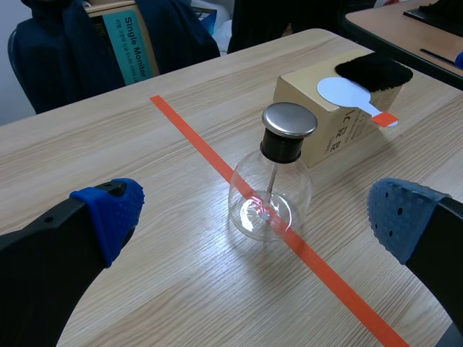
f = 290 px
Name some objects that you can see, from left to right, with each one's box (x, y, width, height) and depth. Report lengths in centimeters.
- black chair: [7, 30, 22, 69]; 52.0 cm
- dark blue jacket: [14, 0, 205, 113]; 52.1 cm
- brown cardboard box: [85, 0, 74, 85]; 54.1 cm
- orange tape strip: [150, 95, 259, 252]; 28.1 cm
- clear glass bottle: [229, 103, 89, 138]; 29.0 cm
- brown cardboard box: [273, 49, 128, 118]; 38.6 cm
- white paper paddle: [318, 77, 80, 50]; 36.9 cm
- orange tape strip: [372, 112, 27, 15]; 33.0 cm

